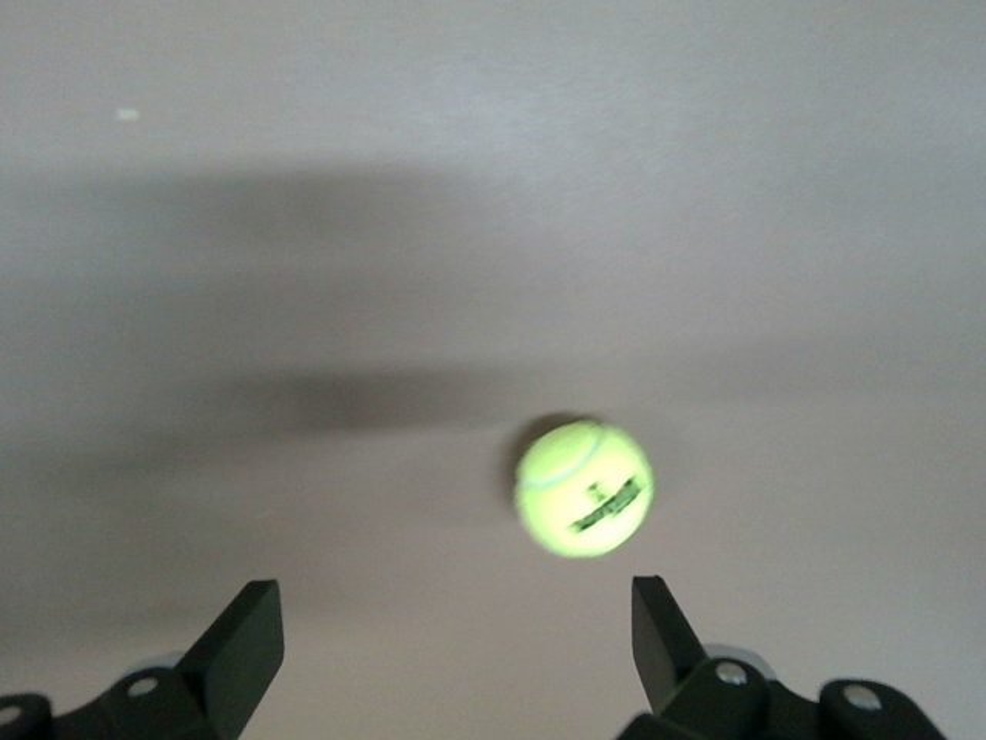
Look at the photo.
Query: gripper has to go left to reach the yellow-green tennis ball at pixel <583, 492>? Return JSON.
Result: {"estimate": false}
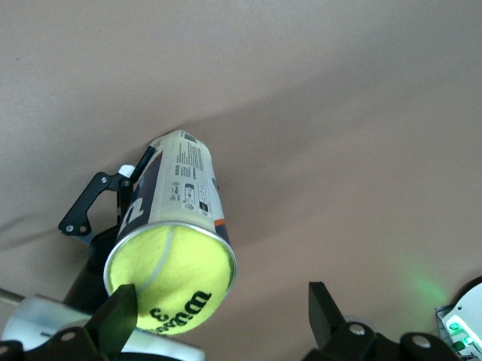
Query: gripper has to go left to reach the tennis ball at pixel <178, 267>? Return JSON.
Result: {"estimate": true}
